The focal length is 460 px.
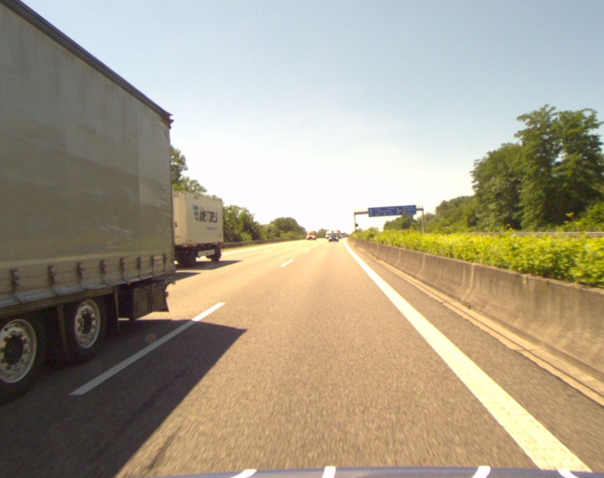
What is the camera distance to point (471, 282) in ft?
29.4

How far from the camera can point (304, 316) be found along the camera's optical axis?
361 inches

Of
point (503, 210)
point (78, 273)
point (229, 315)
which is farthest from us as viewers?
point (503, 210)

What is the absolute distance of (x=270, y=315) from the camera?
958 centimetres

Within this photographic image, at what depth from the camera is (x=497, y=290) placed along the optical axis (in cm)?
743

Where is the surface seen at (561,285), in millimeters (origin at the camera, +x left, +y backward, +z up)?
(-3489, -5896, -622)

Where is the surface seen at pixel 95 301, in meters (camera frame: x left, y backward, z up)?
(2.59, -5.92, -0.79)

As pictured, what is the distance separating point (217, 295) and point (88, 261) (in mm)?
7218

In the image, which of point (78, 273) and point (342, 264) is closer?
point (78, 273)

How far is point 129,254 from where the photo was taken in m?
6.92

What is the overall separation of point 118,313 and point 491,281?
604cm

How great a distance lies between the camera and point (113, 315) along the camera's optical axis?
21.7 feet

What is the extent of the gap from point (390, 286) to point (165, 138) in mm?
8064

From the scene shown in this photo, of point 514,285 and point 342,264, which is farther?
point 342,264

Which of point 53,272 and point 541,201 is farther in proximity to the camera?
point 541,201

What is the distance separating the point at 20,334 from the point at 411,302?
25.8ft

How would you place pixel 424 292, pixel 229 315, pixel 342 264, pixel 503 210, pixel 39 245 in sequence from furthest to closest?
1. pixel 503 210
2. pixel 342 264
3. pixel 424 292
4. pixel 229 315
5. pixel 39 245

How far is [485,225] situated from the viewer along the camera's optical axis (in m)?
73.8

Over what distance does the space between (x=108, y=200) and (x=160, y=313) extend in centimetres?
250

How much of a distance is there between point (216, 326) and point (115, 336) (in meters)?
2.15

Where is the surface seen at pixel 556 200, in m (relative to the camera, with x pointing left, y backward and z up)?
(-29.52, -50.81, 4.35)

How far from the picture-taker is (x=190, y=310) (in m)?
10.5

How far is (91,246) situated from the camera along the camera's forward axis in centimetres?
591
